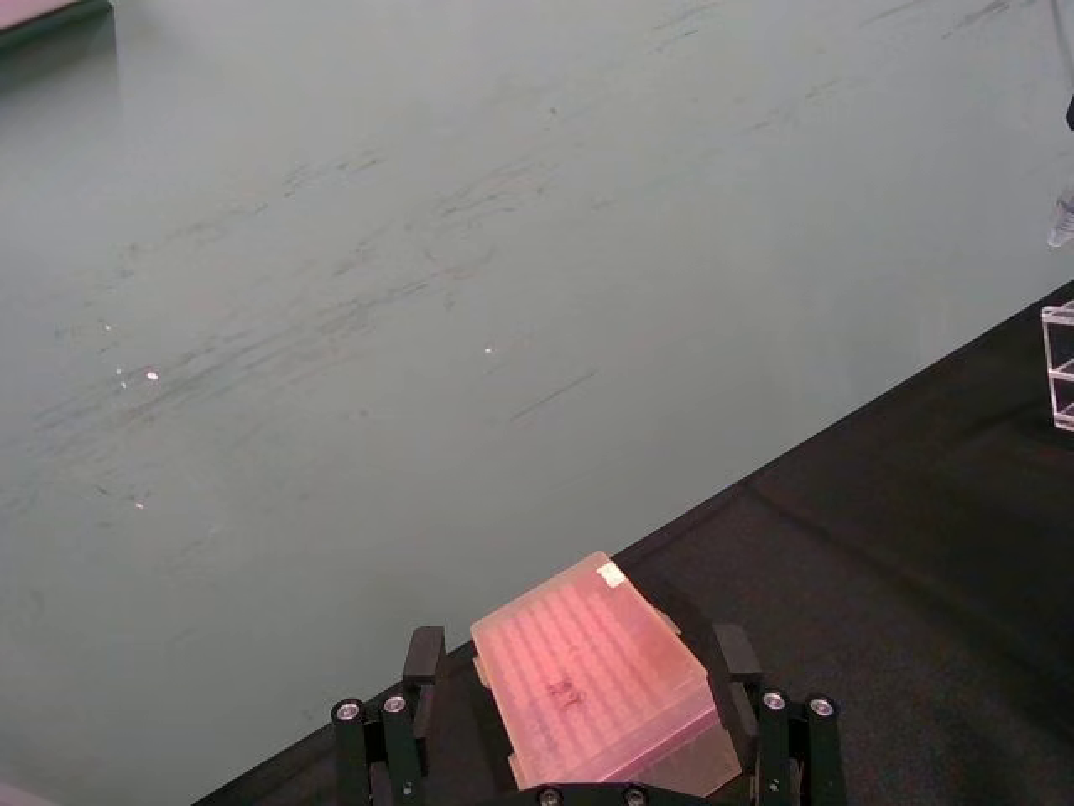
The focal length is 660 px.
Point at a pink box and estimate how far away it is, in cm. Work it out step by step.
Position in the image: (601, 696)
Edge pixels: (506, 724), (694, 658)
Size in pixels = √((694 - 506)² + (724 - 658)²) = 199 px
True size ≈ 7.4 cm
Distance = focal length × true size / size in pixels = 660 × 7.4 / 199 = 24.5 cm
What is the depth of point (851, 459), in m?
0.40
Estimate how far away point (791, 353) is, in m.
0.88
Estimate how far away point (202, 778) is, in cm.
71.0
